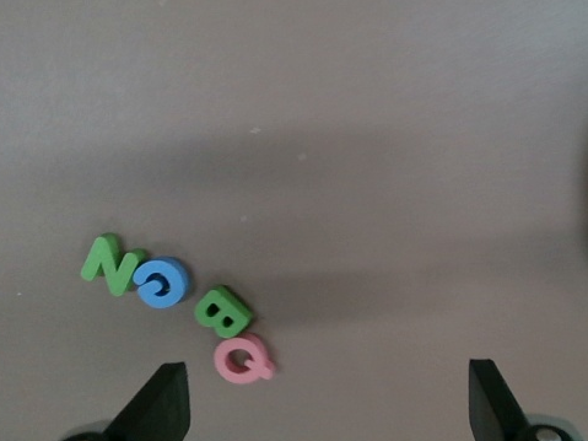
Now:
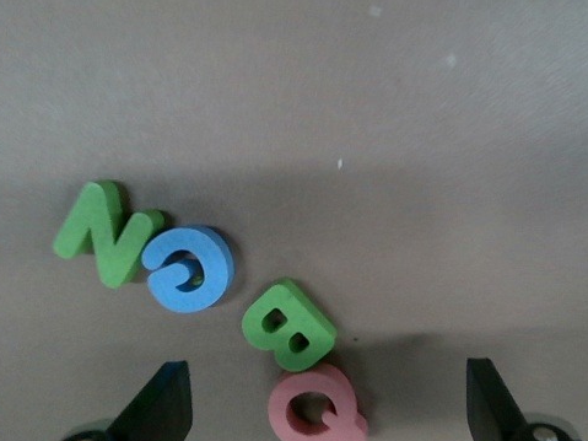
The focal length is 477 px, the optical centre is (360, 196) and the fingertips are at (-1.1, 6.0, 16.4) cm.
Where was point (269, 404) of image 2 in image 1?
[214, 358]
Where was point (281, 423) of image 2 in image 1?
[222, 368]
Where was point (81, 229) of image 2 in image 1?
[96, 263]
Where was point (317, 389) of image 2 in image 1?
[241, 347]
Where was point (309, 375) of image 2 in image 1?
[236, 339]
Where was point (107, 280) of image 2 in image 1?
[114, 292]
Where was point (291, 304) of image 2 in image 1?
[221, 300]
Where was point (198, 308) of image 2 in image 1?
[168, 305]
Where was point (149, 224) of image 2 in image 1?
[135, 258]
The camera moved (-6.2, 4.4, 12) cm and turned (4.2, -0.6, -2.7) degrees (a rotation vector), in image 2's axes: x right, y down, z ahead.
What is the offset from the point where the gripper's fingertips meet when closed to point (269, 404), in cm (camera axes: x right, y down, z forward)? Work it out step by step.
In image 1: (214, 358)
Lens distortion: small
Corrected for the turn = (214, 358) rotated by (-4.2, 0.6, 2.7) degrees = (207, 390)
Shift in x = 207 − 269 = -62 px
Pixels from centre = 207 − 360 = -153 px
Depth = (focal length × move right − pixels from centre × move ahead) ÷ shift = (477 × (-6.2) − (-153) × 12) ÷ (-62) = (-2957.4 − (-1836)) ÷ (-62) = -1121.4 ÷ (-62) = 18.1 cm
Right of the camera = (x − centre x) × depth ÷ focal length = (269 − 360) × 18.1 ÷ 477 = -3.5 cm
Down from the camera = (y − centre y) × depth ÷ focal length = (404 − 196) × 18.1 ÷ 477 = 7.9 cm
Offset = (right, down, depth) − fingertips = (-3.5, 7.9, 18.1) − (-1.1, 6.0, 16.4) = (-2.4, 1.9, 1.7) cm
Between the fingers? no
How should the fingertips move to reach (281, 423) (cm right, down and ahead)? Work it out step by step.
In image 1: (222, 368)
Lens distortion: small
Corrected for the turn = (222, 368) rotated by (-4.2, 0.6, 2.7) degrees = (214, 401)
Shift in x = 214 − 281 = -67 px
Pixels from centre = 214 − 360 = -146 px
Depth = (focal length × move right − pixels from centre × move ahead) ÷ shift = (477 × (-6.2) − (-146) × 12) ÷ (-67) = (-2957.4 − (-1752)) ÷ (-67) = -1205.4 ÷ (-67) = 18.0 cm
Right of the camera = (x − centre x) × depth ÷ focal length = (281 − 360) × 18.0 ÷ 477 = -3.0 cm
Down from the camera = (y − centre y) × depth ÷ focal length = (423 − 196) × 18.0 ÷ 477 = 8.6 cm
Offset = (right, down, depth) − fingertips = (-3.0, 8.6, 18.0) − (-1.1, 6.0, 16.4) = (-1.9, 2.6, 1.6) cm
Between the fingers? no
